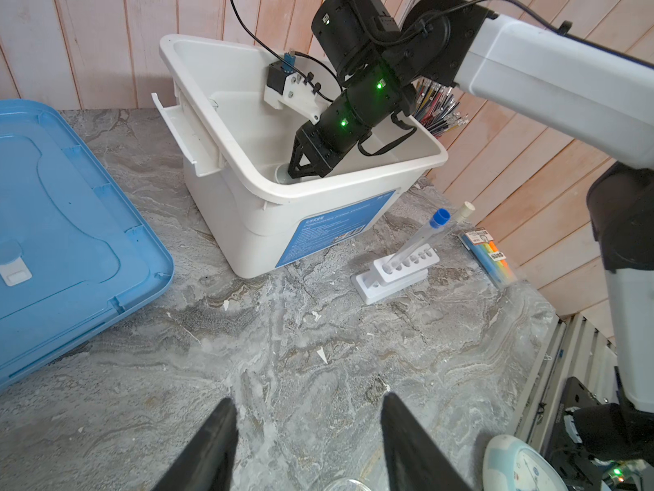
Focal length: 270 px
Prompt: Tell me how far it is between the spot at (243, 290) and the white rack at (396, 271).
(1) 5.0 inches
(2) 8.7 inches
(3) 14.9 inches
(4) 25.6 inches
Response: 2

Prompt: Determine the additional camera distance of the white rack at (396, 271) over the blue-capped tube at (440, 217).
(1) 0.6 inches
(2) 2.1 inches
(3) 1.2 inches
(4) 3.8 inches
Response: 4

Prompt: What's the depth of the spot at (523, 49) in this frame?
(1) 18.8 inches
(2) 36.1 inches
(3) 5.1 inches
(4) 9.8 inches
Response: 4

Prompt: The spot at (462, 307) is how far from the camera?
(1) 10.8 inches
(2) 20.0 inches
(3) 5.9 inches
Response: 2

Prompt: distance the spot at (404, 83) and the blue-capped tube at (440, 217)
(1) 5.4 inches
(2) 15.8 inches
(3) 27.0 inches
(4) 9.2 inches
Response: 1

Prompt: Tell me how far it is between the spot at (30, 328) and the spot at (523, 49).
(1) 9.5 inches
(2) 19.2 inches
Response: 2

